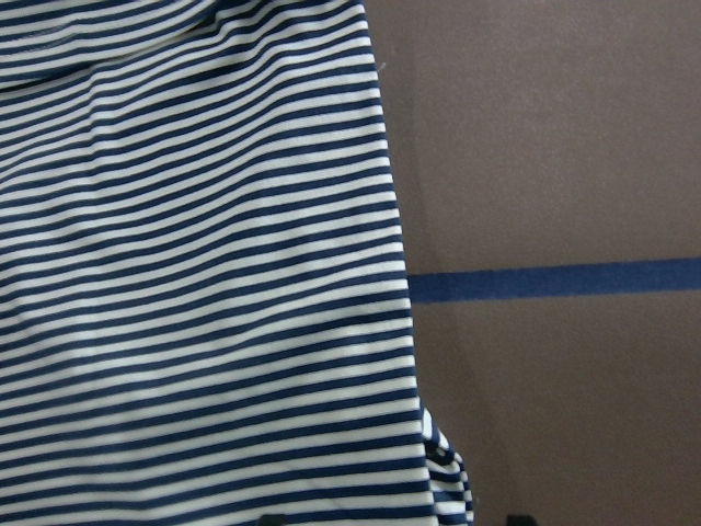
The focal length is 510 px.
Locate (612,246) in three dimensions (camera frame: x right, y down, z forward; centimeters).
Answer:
(8.5, -0.5, 16.6)

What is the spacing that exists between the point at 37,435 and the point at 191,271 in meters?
0.085

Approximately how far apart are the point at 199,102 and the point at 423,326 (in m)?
0.125

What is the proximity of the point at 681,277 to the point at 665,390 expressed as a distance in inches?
1.41

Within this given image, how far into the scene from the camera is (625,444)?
15.5 cm

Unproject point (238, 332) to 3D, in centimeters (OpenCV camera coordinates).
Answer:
(-4.1, 2.6, 18.2)

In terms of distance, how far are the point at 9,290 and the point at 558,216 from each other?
21.1 cm

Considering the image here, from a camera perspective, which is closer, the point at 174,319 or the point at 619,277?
the point at 619,277

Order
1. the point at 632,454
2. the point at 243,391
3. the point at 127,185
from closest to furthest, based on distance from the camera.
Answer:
the point at 632,454 → the point at 243,391 → the point at 127,185

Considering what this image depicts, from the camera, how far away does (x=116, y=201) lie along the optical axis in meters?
0.203

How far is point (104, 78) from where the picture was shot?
0.211m

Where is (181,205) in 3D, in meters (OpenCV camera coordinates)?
(-0.067, -0.022, 0.198)

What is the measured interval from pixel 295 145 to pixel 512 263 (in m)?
0.088

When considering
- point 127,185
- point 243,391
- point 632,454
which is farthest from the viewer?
point 127,185

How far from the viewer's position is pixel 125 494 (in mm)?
179

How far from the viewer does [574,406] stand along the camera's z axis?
159mm

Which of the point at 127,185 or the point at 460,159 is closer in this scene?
the point at 460,159

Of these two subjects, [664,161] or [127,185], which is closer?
[664,161]

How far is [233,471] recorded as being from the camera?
173 millimetres

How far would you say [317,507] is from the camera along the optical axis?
0.535ft

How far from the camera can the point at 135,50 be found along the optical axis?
0.210 m

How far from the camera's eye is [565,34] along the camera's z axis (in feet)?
0.597

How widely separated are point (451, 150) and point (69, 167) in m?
0.154
